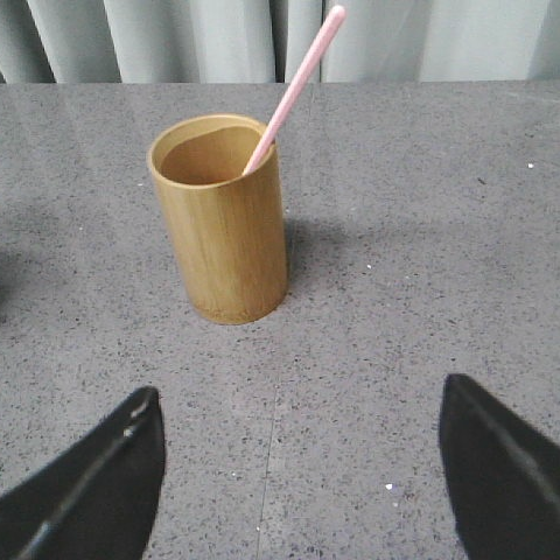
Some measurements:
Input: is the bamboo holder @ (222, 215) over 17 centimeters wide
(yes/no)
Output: no
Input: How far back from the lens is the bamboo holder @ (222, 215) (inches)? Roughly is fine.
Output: Estimated at 14 inches.
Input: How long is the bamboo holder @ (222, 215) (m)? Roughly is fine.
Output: Around 0.15 meters, longest side.
